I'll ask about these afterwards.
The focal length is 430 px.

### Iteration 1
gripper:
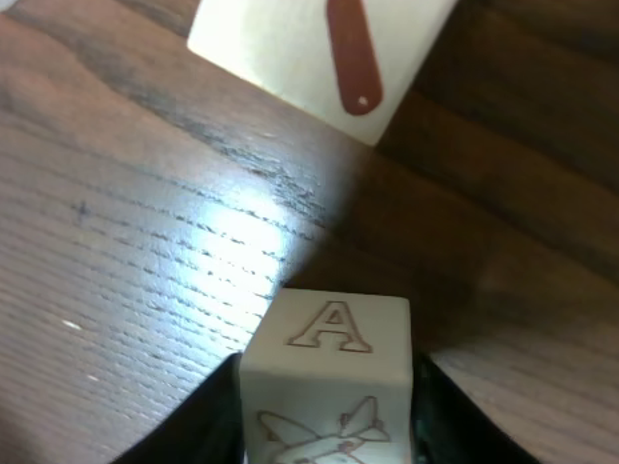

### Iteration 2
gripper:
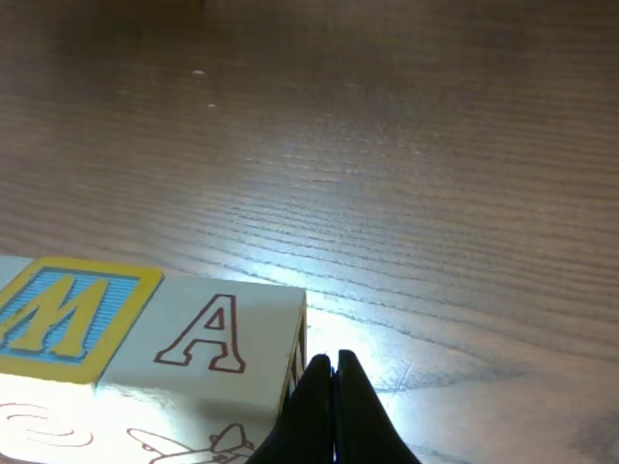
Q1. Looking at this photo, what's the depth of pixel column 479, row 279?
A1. Judging by eye, pixel column 479, row 279 is 21 centimetres from the camera.

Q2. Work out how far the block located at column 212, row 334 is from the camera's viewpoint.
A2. The depth of the block located at column 212, row 334 is 9 centimetres.

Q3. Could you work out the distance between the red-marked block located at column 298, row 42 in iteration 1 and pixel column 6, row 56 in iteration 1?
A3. The vector from the red-marked block located at column 298, row 42 in iteration 1 to pixel column 6, row 56 in iteration 1 has a length of 8 centimetres.

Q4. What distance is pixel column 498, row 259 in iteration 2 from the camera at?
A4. Pixel column 498, row 259 in iteration 2 is at a depth of 21 centimetres.

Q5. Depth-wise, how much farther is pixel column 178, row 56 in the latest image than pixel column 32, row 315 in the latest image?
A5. The front-to-back separation from pixel column 32, row 315 in the latest image back to pixel column 178, row 56 in the latest image is 13 centimetres.

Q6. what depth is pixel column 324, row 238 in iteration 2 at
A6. Looking through the camera, pixel column 324, row 238 in iteration 2 is about 23 centimetres away.

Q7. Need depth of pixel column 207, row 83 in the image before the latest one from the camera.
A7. From where the picture was taken, pixel column 207, row 83 in the image before the latest one is about 9 centimetres away.

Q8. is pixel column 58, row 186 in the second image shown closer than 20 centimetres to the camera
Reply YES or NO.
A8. NO

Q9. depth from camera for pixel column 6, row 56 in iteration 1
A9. Relative to the camera, pixel column 6, row 56 in iteration 1 sits at a depth of 10 centimetres.

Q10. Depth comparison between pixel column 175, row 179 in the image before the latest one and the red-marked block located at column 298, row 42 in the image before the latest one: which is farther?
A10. For pixel column 175, row 179 in the image before the latest one versus the red-marked block located at column 298, row 42 in the image before the latest one, the deeper object is pixel column 175, row 179 in the image before the latest one.

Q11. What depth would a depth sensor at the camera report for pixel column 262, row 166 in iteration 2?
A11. Pixel column 262, row 166 in iteration 2 lies at roughly 23 centimetres from the camera.

